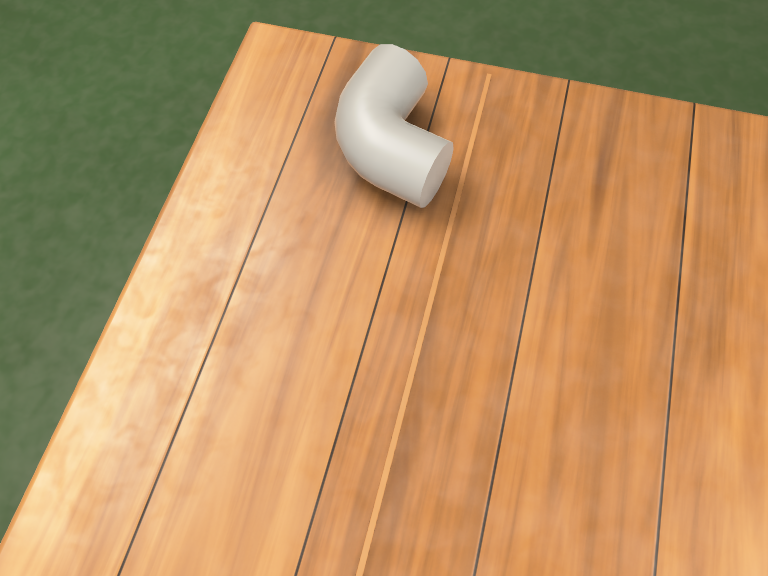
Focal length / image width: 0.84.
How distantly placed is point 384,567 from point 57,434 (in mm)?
312

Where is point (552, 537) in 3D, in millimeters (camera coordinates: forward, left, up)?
(540, -139, -206)

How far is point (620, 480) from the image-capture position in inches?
21.96

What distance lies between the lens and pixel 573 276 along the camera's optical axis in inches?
25.25

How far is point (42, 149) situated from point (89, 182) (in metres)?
0.173

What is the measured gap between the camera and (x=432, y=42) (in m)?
1.785

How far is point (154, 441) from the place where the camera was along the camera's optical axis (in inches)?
22.83

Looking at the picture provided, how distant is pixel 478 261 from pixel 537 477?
0.698ft

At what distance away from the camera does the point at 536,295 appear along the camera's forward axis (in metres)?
0.633

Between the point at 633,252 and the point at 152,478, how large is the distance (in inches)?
19.67

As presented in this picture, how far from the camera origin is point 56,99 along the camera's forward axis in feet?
5.656

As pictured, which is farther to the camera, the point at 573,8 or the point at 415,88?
the point at 573,8

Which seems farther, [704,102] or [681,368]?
[704,102]

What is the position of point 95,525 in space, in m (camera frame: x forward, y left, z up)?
(0.550, 0.243, -0.200)

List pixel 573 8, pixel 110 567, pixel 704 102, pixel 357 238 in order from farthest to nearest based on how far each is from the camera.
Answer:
pixel 573 8 > pixel 704 102 > pixel 357 238 > pixel 110 567

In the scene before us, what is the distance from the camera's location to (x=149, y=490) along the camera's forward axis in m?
0.562

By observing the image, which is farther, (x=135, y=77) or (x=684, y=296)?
(x=135, y=77)

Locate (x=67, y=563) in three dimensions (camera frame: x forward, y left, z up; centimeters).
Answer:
(53.8, 26.1, -22.7)

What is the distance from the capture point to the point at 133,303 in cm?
63.8

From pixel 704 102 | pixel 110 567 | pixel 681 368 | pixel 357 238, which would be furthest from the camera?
pixel 704 102

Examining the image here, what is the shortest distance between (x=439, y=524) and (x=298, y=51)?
55.1cm

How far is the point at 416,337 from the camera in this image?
2.025ft

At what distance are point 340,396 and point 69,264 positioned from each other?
115.7 centimetres
